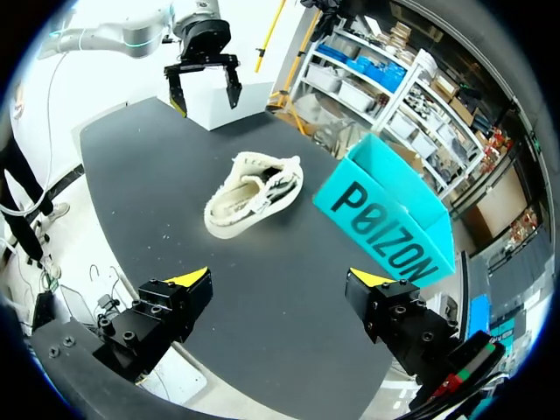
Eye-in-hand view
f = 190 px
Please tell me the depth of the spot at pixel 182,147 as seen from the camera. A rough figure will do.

~42 cm

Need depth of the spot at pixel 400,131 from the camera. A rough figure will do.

~165 cm

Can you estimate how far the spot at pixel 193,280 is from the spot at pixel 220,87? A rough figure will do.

~50 cm

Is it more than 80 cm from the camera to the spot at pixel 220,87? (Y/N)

N

